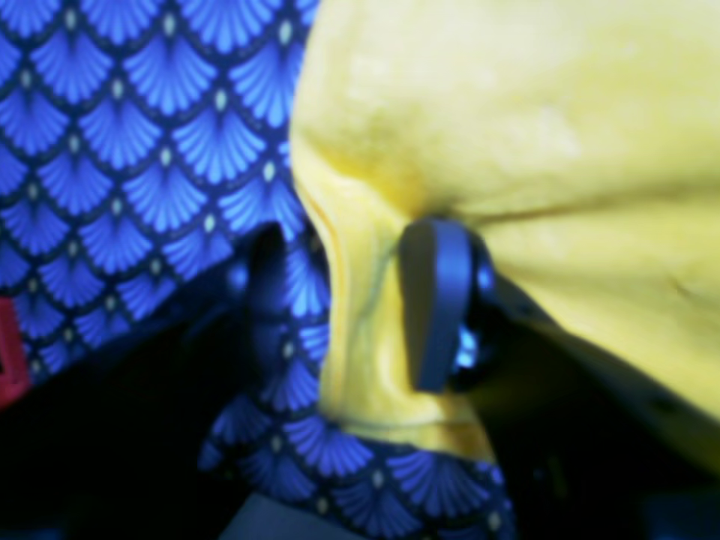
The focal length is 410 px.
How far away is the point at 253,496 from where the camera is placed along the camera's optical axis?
5.87 inches

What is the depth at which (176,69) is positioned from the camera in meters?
0.123

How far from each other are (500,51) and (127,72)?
0.111 meters

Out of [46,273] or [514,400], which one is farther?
[46,273]

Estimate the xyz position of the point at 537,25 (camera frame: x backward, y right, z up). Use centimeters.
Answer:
(-9.9, 4.3, 5.9)

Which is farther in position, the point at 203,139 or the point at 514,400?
the point at 203,139

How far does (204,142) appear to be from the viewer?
12.7 cm

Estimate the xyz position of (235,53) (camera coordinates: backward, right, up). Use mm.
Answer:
(-118, -37, 63)

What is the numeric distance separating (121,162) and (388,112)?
0.303 feet

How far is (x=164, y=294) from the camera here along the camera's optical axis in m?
0.141

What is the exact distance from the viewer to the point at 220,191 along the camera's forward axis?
12.9 cm

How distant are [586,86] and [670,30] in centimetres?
2.2

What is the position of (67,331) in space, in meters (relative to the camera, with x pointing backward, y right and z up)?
(-0.155, -0.115, -0.024)

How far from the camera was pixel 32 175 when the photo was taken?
14.4 centimetres

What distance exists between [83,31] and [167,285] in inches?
3.34

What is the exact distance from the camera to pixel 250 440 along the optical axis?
14.6 centimetres

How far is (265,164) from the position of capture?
4.91 inches

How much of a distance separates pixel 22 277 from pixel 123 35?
101 millimetres

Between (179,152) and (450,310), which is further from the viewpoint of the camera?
(179,152)

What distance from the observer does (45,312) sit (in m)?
0.156
